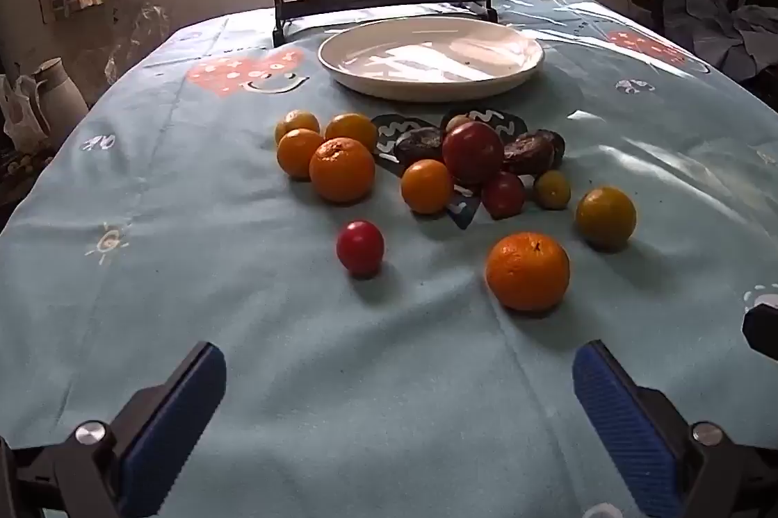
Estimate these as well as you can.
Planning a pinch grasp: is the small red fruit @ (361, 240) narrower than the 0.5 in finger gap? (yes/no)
No.
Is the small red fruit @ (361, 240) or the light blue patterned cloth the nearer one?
light blue patterned cloth
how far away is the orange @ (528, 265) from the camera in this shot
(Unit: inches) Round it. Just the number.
8
